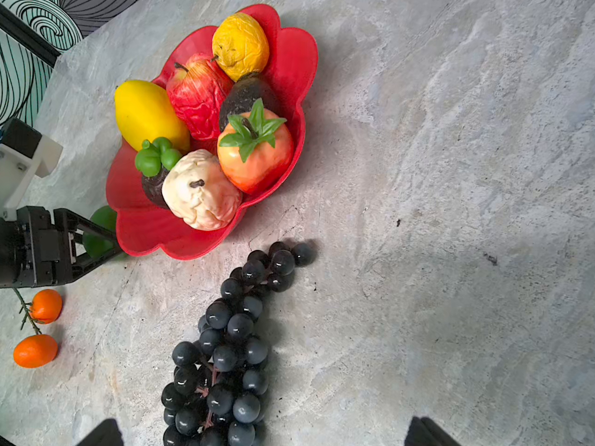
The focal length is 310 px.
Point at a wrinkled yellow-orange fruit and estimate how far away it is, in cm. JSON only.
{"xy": [239, 37], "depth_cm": 28.3}
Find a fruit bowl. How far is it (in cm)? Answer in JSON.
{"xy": [149, 227], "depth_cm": 32.8}
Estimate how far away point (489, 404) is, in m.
0.174
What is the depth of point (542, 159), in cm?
19.3
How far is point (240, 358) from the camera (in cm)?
22.0
